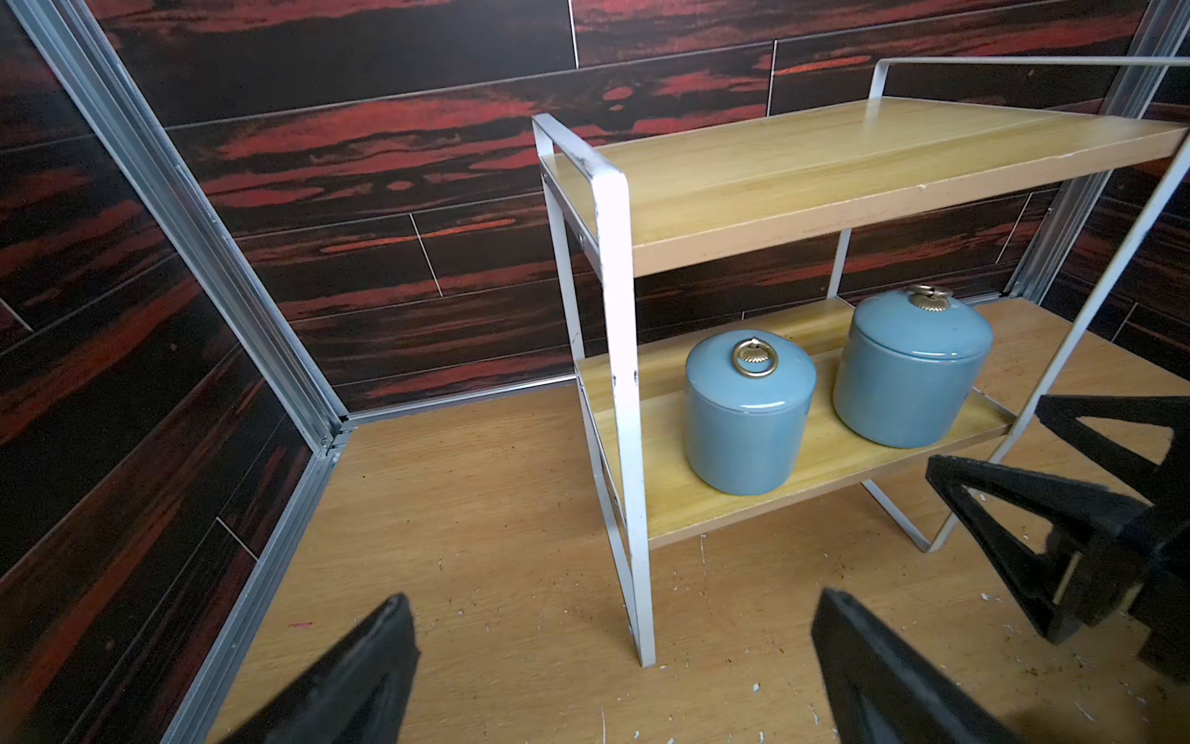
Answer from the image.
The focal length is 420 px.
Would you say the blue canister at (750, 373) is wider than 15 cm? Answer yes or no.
No
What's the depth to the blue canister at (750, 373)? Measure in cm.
22.9 cm
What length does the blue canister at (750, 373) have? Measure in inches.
3.8 in
